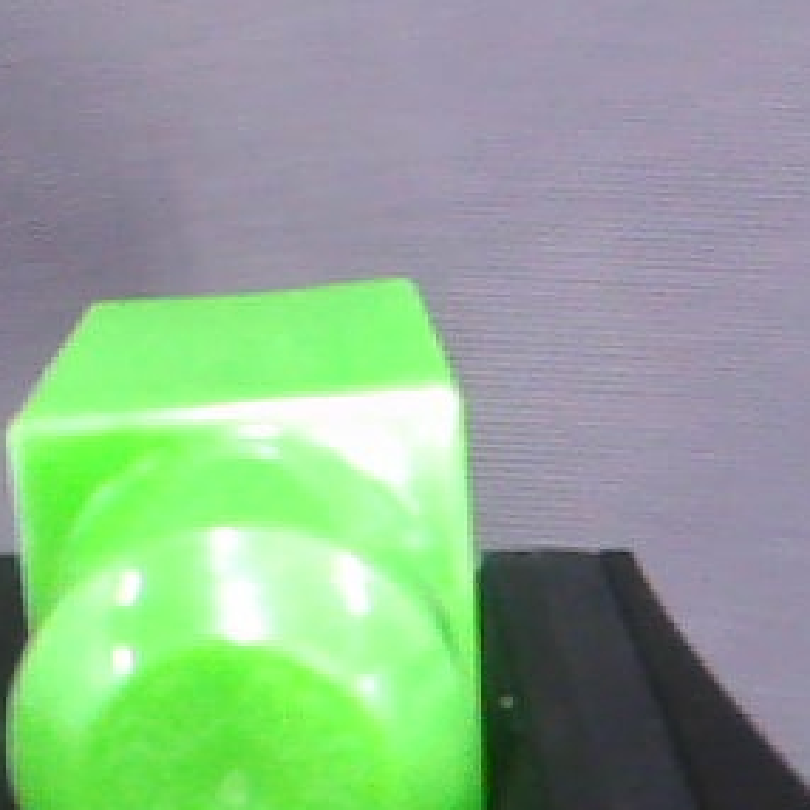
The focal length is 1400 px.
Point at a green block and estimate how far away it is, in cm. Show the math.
Location: (247, 751)
Opposite edges: (30, 648), (475, 631)
Size in pixels = sqrt((475 - 30)^2 + (648 - 631)^2) = 445 px
Real size: about 2.9 cm
Depth = focal length * real size / size in pixels = 1400 * 2.9 / 445 = 9.1 cm
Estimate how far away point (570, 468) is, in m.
0.23
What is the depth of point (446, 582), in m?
0.10
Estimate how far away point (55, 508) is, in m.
0.10
